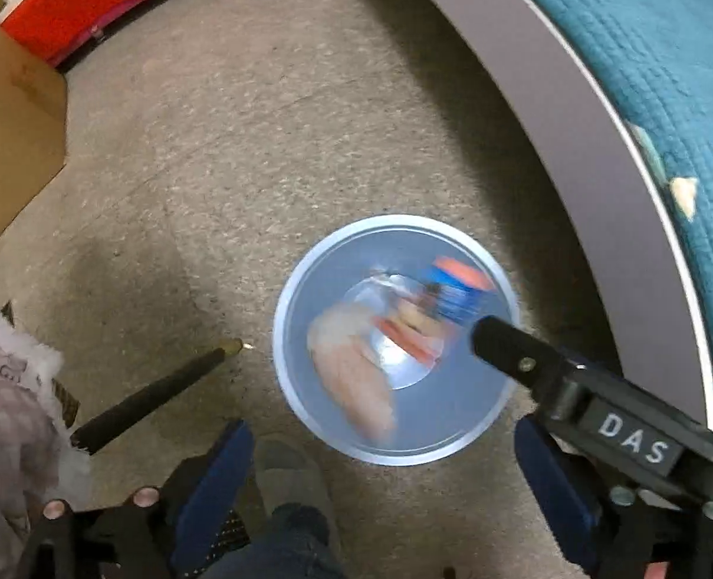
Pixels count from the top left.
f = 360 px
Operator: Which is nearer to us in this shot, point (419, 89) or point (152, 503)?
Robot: point (152, 503)
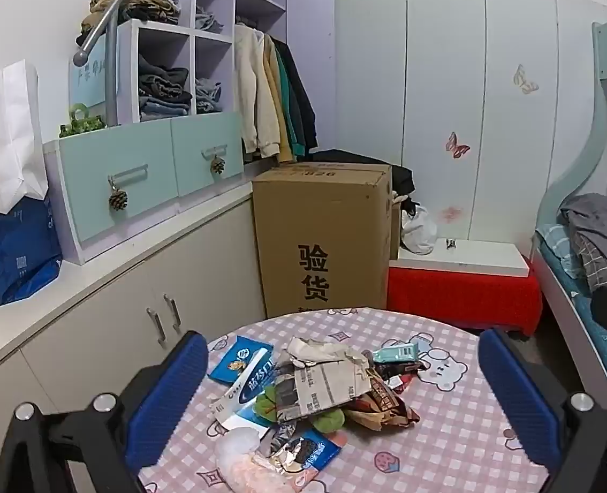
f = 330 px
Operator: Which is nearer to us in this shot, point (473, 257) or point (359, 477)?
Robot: point (359, 477)
